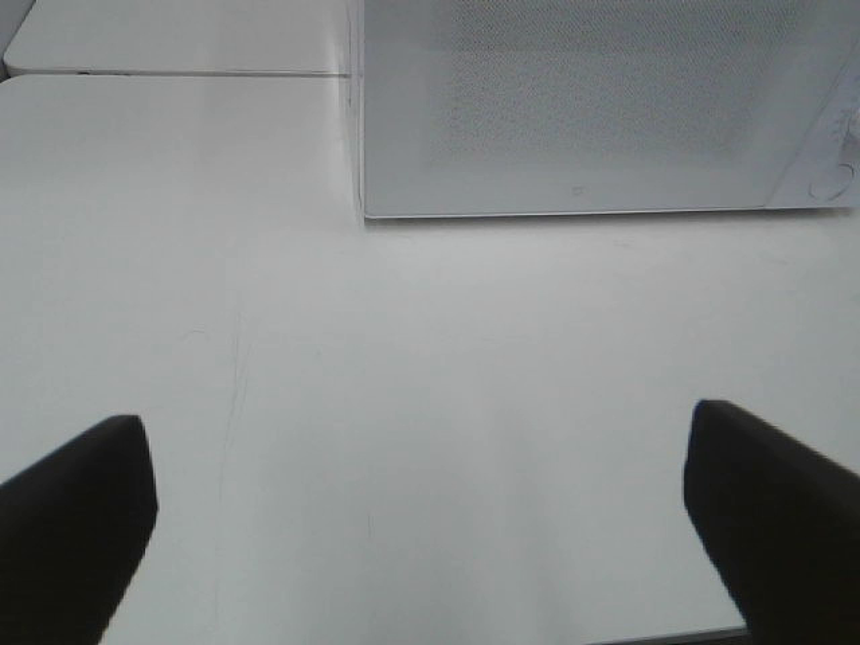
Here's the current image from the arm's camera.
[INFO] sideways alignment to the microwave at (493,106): 5 centimeters to the right
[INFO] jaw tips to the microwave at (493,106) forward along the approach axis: 39 centimeters
